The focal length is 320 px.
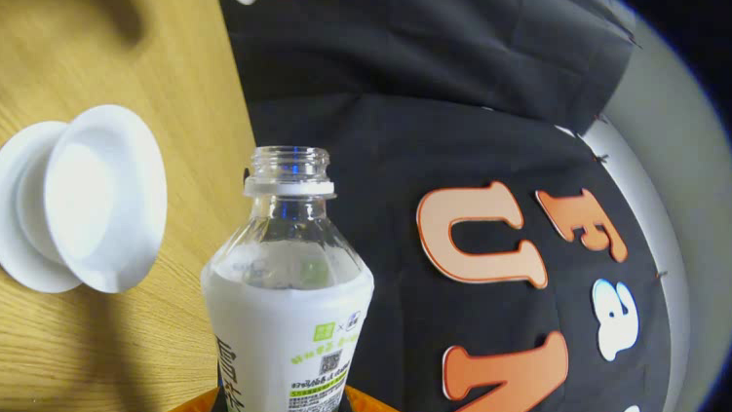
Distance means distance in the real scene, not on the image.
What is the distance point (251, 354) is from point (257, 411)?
31mm

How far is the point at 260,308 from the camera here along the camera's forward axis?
0.07m

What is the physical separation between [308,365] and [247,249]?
1.74 inches

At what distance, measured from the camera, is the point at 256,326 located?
0.245 ft

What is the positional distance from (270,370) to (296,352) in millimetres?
12

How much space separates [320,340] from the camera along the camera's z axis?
81 millimetres

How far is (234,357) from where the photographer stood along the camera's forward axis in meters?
0.08

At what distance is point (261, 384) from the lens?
79 mm

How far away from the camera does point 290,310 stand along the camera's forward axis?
0.246ft

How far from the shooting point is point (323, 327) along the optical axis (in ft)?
0.26

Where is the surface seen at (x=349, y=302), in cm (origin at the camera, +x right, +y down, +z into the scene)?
(-0.4, 3.0, 8.4)

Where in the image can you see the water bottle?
[287,335]

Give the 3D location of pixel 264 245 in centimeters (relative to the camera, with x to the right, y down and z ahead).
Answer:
(-2.9, 1.3, 8.6)

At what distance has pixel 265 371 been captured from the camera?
7.8 cm

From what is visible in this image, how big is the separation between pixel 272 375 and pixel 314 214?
0.06m
